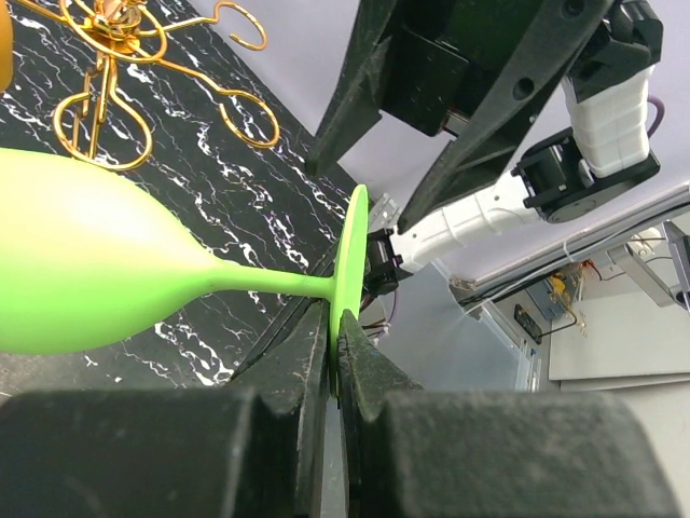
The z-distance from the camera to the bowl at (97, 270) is 0.136 m.
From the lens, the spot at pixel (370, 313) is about 0.740 m away.
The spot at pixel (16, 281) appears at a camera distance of 0.129 m.
